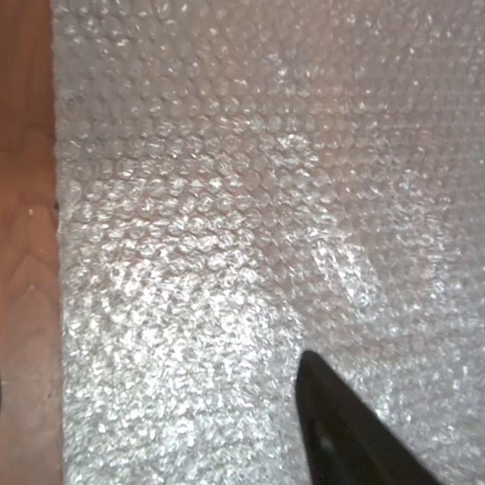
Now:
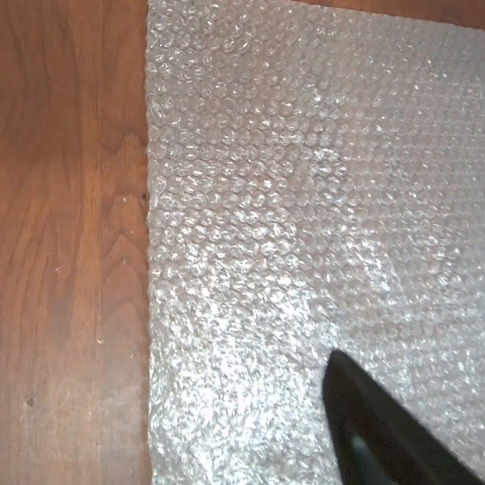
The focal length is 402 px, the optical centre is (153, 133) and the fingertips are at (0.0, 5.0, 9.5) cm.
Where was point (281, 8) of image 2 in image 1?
out of view
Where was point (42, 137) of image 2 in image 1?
out of view
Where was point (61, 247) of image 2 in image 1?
out of view
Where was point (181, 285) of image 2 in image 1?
[105, 312]
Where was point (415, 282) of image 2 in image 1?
[404, 290]
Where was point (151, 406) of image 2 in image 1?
[67, 456]
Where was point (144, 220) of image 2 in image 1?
[54, 236]
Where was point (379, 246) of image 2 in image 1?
[359, 250]
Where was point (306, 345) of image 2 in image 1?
[265, 374]
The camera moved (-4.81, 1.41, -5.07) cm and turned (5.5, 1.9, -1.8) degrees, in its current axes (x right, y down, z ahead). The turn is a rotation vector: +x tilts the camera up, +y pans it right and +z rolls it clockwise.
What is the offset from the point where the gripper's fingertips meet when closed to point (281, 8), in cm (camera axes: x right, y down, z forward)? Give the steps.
In image 1: out of view, so can't triangulate
Depth ≈ 27.3 cm
Right of the camera ≈ 8.7 cm
Down from the camera ≈ -8.0 cm
Offset = (right, down, depth) − fingertips = (8.7, -8.0, 27.3) − (0.0, 5.0, 9.5) = (8.7, -13.0, 17.8) cm
Would the fingertips close on that exact spot? no
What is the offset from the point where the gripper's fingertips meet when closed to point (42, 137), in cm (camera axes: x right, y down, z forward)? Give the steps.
In image 1: out of view, so can't triangulate
Depth ≈ 22.4 cm
Right of the camera = (x − centre x) × depth / focal length = (42 − 153) × 22.4 / 402 = -6.2 cm
Down from the camera = (y − centre y) × depth / focal length = (137 − 133) × 22.4 / 402 = 0.2 cm
Offset = (right, down, depth) − fingertips = (-6.2, 0.2, 22.4) − (0.0, 5.0, 9.5) = (-6.2, -4.8, 12.9) cm
Would the fingertips close on that exact spot? no
